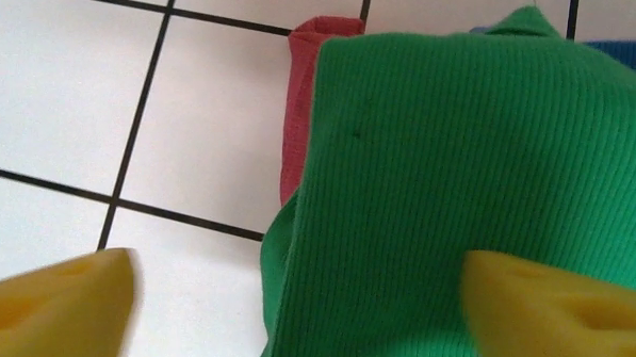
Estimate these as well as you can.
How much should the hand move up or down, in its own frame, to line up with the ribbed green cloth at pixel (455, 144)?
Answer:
up by 0.028m
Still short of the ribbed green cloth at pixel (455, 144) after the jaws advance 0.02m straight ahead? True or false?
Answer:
false
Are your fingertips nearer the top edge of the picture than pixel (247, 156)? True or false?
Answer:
false
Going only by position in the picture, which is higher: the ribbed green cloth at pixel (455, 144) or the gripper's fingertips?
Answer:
the ribbed green cloth at pixel (455, 144)
